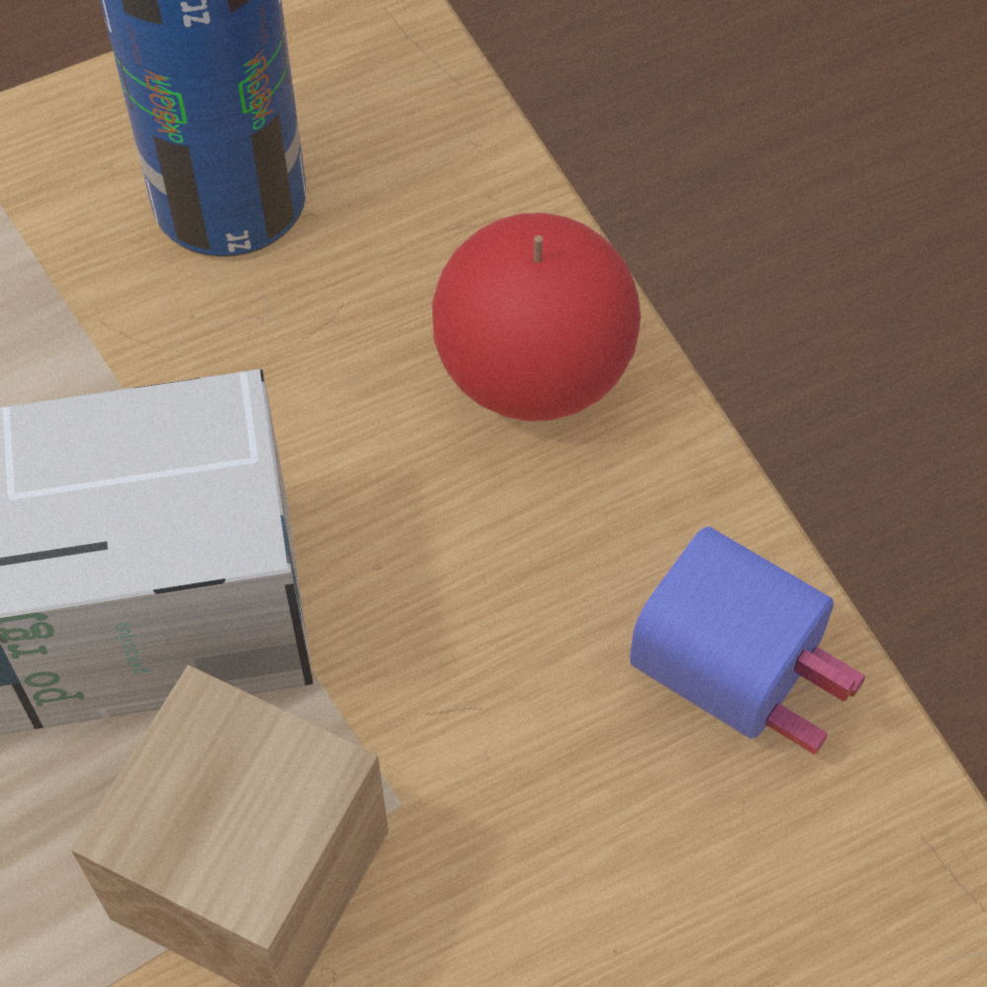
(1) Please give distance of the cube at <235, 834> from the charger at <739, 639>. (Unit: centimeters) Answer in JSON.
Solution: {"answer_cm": 15.0}
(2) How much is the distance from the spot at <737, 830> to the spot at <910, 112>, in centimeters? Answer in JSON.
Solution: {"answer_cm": 137.7}
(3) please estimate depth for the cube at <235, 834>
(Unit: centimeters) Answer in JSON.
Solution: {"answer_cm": 49.1}
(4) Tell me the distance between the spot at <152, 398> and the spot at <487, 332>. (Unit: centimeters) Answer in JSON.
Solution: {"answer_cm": 10.3}
